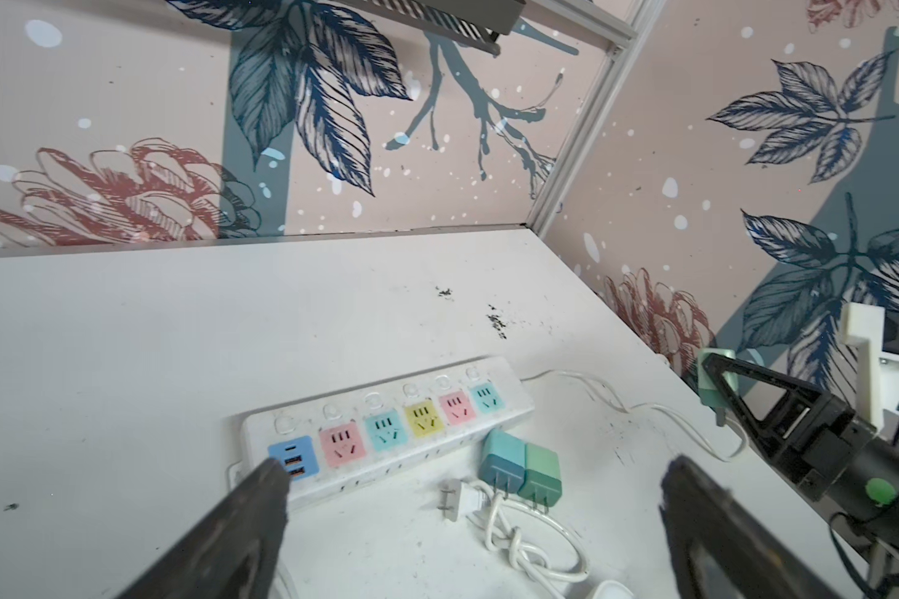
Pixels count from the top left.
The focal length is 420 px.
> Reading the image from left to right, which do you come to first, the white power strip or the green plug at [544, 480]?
The white power strip.
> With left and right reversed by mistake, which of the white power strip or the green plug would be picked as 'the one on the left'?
The green plug.
